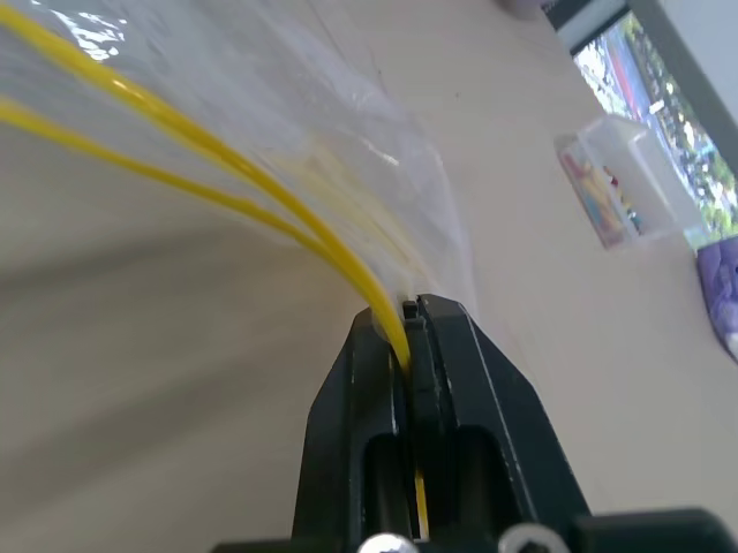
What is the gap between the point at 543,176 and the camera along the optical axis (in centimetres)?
30.1

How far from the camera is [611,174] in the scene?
339mm

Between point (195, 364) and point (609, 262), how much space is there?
0.938ft

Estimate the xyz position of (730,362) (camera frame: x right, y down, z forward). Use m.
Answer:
(0.302, 0.072, 0.363)

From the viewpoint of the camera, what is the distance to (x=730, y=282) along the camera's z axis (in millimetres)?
332

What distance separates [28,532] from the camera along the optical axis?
0.270ft

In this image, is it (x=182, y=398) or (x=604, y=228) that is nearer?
(x=182, y=398)

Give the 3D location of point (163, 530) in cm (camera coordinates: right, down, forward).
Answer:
(-4.1, 5.4, 9.4)

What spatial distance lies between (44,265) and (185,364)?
0.039 metres

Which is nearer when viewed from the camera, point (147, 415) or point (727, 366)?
point (147, 415)

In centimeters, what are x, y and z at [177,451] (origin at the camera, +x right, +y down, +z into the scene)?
(-4.1, 4.0, 10.1)

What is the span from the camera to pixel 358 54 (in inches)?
8.55

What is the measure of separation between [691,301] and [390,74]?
1.055ft

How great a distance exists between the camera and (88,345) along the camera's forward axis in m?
0.101

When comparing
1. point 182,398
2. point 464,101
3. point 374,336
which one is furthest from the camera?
point 464,101

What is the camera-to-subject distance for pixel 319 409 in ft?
0.220

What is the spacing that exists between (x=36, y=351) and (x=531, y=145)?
305 millimetres

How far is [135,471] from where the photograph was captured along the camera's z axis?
9.6cm

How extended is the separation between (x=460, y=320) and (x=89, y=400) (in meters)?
0.080

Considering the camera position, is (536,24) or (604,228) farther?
(536,24)

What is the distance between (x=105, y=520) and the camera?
89 millimetres

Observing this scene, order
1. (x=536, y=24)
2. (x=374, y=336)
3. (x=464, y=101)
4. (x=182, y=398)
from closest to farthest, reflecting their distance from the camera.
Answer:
1. (x=374, y=336)
2. (x=182, y=398)
3. (x=464, y=101)
4. (x=536, y=24)

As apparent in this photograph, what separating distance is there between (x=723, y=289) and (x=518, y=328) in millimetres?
241
